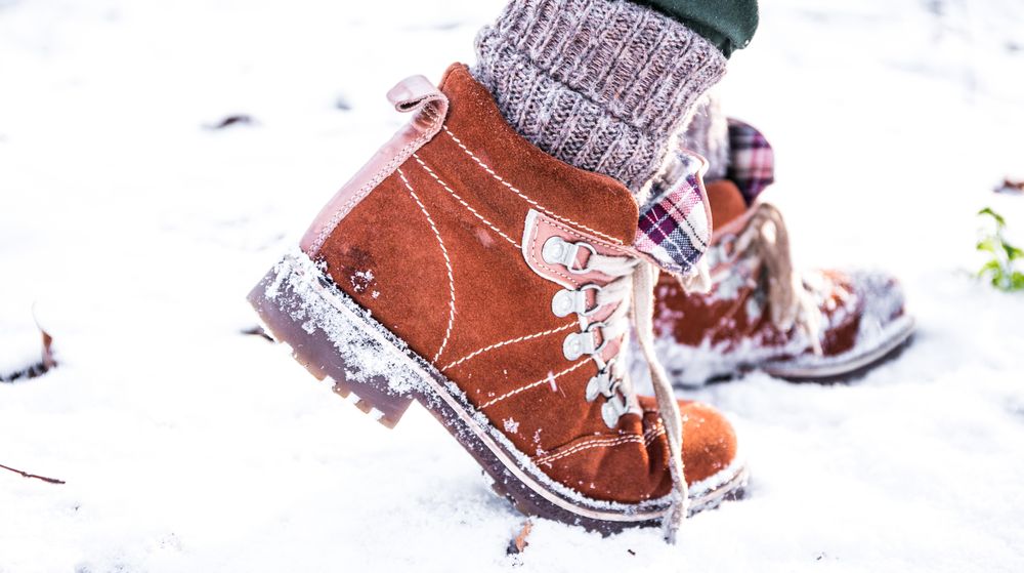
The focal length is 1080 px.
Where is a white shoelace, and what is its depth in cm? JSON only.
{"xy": [615, 379], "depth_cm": 60.0}
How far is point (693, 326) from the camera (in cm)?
74.5
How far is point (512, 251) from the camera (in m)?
0.55
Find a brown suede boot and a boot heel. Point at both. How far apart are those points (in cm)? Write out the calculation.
Brown suede boot: at (500, 316), depth ≈ 55.7 cm
Boot heel: at (336, 339), depth ≈ 54.7 cm
Offset across the image ≈ 8.4 cm
Depth offset = 55.7 − 54.7 = 1.0 cm
Distance = √(offset across the image² + depth offset²) = √(8.4² + 1.0²) = 8.5 cm
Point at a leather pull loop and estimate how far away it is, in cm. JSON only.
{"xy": [420, 104], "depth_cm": 53.5}
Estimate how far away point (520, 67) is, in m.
0.54
